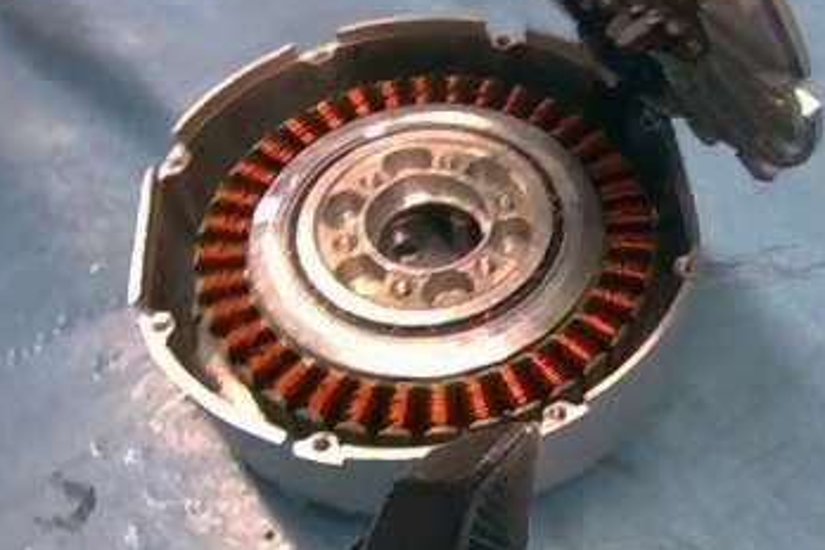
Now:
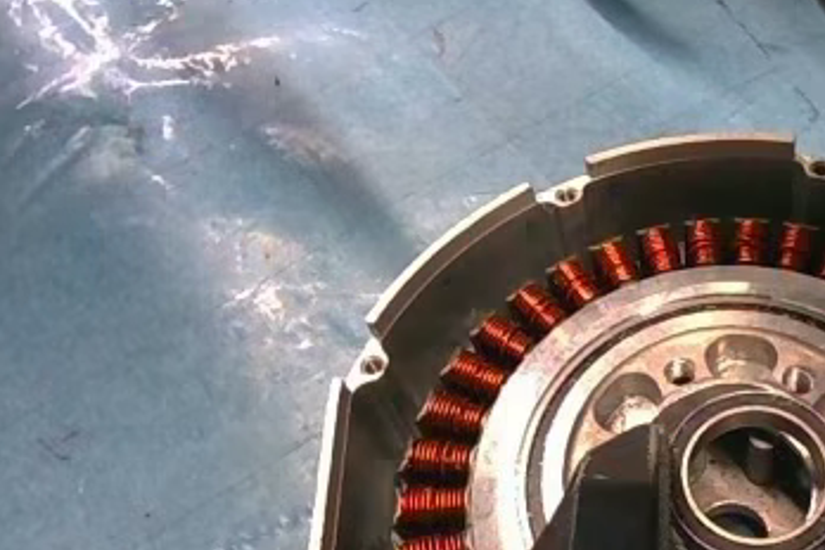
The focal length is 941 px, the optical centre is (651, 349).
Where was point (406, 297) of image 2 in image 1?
[201, 119]
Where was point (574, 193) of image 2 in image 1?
[327, 54]
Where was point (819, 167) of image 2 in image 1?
[501, 40]
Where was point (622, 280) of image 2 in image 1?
[360, 114]
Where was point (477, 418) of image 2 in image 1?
[253, 201]
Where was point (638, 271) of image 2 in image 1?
[374, 108]
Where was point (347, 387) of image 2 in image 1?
[157, 177]
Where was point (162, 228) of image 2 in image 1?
out of view
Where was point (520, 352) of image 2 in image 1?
[285, 159]
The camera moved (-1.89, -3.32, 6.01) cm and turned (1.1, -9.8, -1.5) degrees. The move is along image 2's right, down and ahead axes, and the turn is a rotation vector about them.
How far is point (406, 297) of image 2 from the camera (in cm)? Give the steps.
Same point in image 1: (201, 119)
Lens distortion: small
Corrected for the turn = (201, 119) rotated by (-1.1, 9.8, 1.5) degrees = (392, 143)
Parallax in y = 143 - 297 = -154 px
Pixels from centre = 143 - 349 = -206 px
Depth = (focal length · move down - pixels from centre · move ahead) / parallax = (941 · (-3.32) - (-206) · 6.01) / (-154) = (-3124.12 - (-1238.06)) / (-154) = -1886.06 / (-154) = 12.2 cm
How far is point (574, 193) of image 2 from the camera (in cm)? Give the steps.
Same point in image 1: (327, 54)
Lens distortion: small
Corrected for the turn = (327, 54) rotated by (-1.1, 9.8, 1.5) degrees = (507, 80)
Parallax in y = 80 - 193 = -113 px
Pixels from centre = 80 - 349 = -269 px
Depth = (focal length · move down - pixels from centre · move ahead) / parallax = (941 · (-3.32) - (-269) · 6.01) / (-113) = (-3124.12 - (-1616.69)) / (-113) = -1507.43 / (-113) = 13.3 cm
